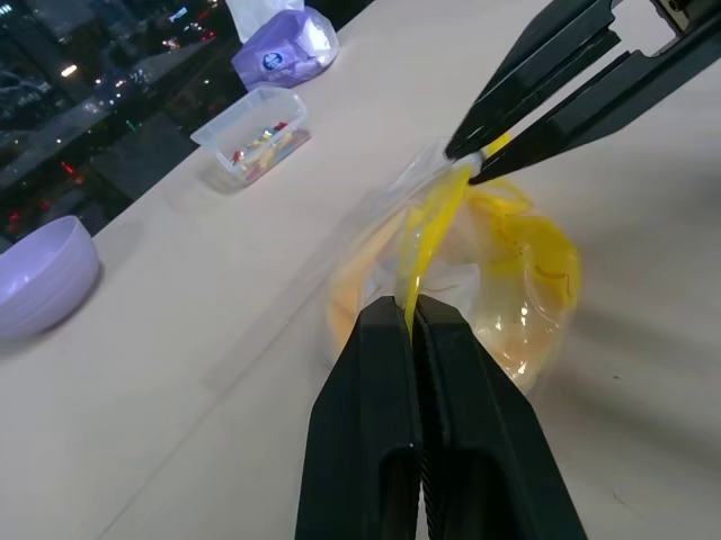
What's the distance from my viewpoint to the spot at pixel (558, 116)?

around 12.6 centimeters

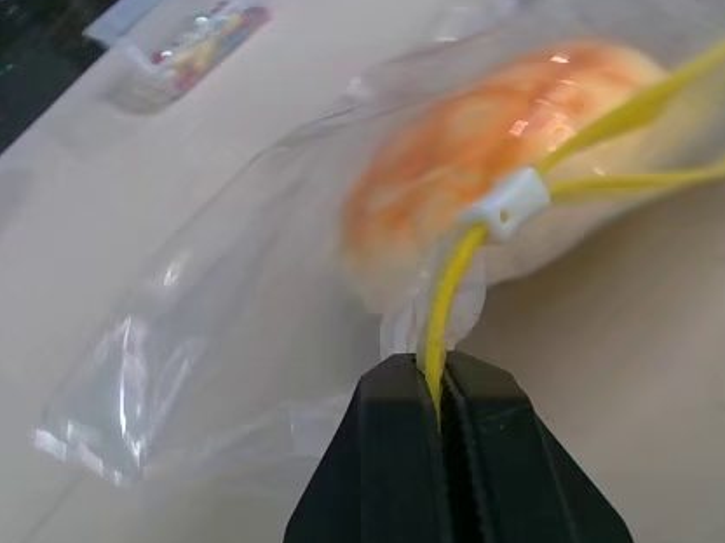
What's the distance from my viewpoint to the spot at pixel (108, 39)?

around 50.8 centimeters

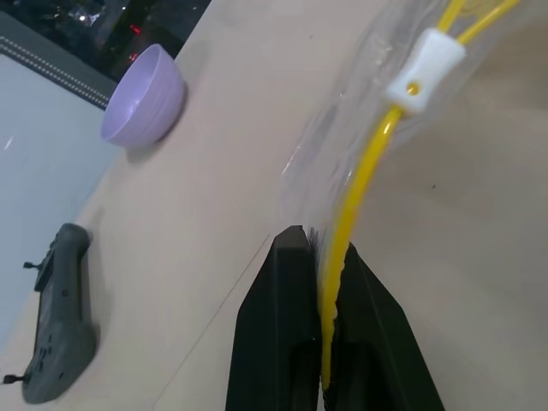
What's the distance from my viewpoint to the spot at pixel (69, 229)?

around 42.8 centimeters

